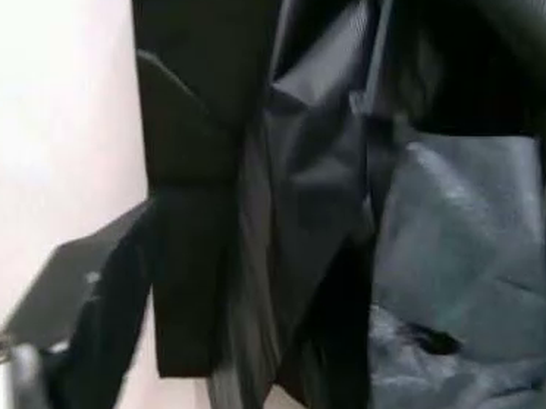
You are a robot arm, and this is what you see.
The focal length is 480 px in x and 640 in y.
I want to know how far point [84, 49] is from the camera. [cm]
Roughly 31.8 cm.
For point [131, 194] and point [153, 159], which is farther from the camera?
Point [131, 194] sits farther back.
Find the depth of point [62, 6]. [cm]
Maybe 31.2 cm.
